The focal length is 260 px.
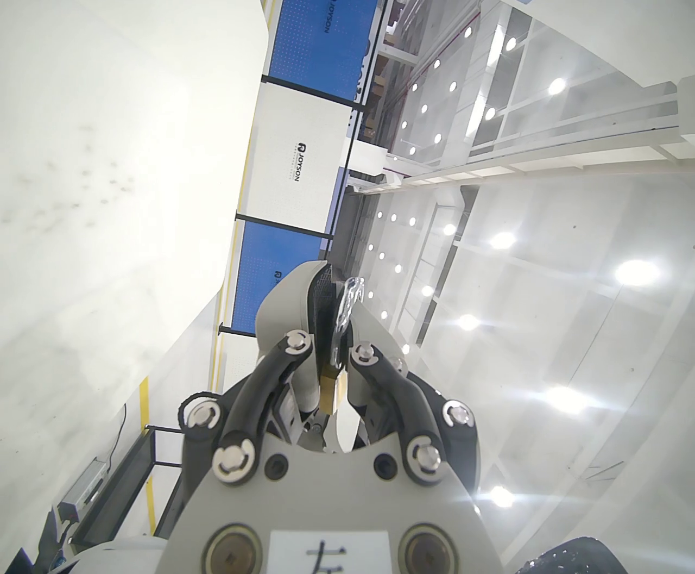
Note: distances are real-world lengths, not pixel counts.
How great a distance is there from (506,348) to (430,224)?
15.374 ft

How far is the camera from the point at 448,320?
7.711m

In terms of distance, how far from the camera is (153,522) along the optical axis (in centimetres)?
241.9

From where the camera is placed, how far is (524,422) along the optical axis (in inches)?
201.68

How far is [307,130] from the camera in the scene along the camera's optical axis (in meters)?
2.689

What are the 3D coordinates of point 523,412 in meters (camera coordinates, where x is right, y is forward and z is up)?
(3.850, 5.162, -2.582)

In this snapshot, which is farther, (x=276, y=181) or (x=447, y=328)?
(x=447, y=328)

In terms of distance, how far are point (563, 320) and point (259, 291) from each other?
5325 mm

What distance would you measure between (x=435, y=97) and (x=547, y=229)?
6.691 meters

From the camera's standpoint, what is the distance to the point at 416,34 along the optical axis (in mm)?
9565

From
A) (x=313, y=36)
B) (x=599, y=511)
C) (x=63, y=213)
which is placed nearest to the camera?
(x=63, y=213)

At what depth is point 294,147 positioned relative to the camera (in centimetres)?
274.4

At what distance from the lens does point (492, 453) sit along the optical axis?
5757mm

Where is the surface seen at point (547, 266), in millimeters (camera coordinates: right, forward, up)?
(4115, 4919, 417)

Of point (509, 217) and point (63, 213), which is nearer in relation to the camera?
point (63, 213)

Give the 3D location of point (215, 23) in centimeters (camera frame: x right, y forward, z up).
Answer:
(-14.6, 28.3, 31.4)

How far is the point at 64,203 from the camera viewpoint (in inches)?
6.44

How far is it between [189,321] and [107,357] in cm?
25.0

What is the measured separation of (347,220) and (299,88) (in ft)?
30.240

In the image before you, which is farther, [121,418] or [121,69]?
[121,418]

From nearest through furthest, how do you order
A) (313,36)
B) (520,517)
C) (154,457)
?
(154,457) → (313,36) → (520,517)

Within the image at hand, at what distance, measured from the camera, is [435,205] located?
8619 mm

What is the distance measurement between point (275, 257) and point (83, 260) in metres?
3.036
